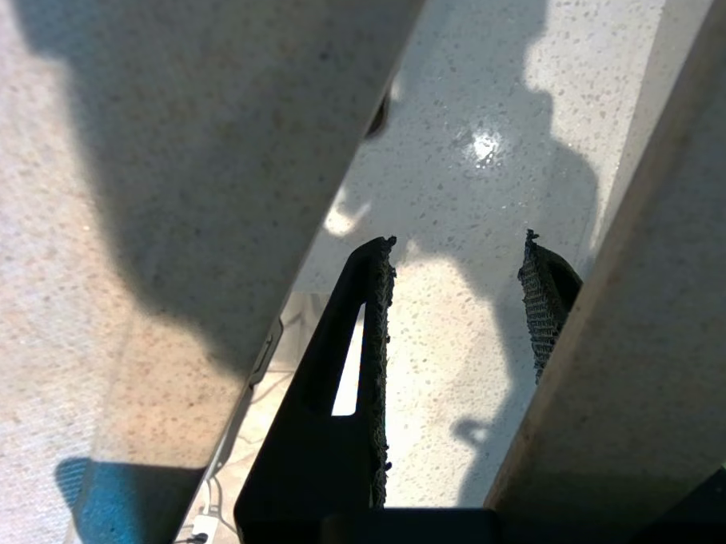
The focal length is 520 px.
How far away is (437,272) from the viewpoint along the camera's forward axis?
346mm

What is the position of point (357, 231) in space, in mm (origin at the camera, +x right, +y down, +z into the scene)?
(-3, -26, 332)

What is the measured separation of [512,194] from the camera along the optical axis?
0.331 metres

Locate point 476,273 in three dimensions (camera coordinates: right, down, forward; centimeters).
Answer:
(7.8, 0.1, 34.8)

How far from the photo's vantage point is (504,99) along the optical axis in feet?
1.018

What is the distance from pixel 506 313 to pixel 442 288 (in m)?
0.052

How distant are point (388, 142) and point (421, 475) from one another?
0.855ft

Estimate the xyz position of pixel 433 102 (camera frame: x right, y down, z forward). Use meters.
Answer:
(0.043, -0.102, 0.309)

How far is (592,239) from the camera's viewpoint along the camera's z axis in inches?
13.52

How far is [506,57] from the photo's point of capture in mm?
303

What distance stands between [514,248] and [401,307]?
0.087m

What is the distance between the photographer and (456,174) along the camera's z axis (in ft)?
1.063

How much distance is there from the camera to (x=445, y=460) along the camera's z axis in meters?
0.403

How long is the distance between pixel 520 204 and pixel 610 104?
0.084 meters

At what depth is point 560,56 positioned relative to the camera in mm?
304

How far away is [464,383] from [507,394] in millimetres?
36

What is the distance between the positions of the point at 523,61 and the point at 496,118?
36 millimetres

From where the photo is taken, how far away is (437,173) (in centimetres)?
32.3
